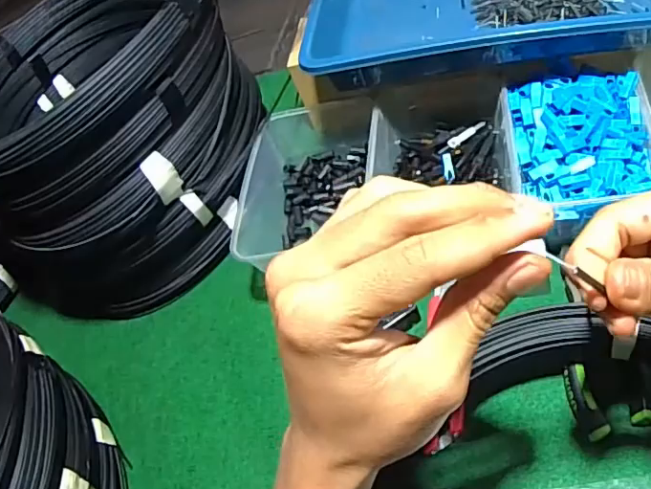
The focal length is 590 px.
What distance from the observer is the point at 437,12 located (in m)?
0.55

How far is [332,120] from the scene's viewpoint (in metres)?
0.65

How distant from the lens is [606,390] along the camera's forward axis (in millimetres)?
363

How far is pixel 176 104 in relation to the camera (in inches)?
18.86

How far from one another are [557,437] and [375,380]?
22.8 centimetres

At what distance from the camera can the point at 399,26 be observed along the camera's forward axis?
0.55 metres

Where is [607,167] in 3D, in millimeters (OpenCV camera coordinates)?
(216, -60, 414)

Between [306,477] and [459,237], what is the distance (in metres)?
0.12

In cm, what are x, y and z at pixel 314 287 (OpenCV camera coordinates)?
(-0.4, 1.3, 18.7)

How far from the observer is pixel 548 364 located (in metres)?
0.38

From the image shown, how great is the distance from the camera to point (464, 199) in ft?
0.64

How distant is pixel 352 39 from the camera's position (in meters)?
0.56

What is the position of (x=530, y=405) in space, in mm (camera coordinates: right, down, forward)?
(137, 114, 384)

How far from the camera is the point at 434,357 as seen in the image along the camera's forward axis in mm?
197
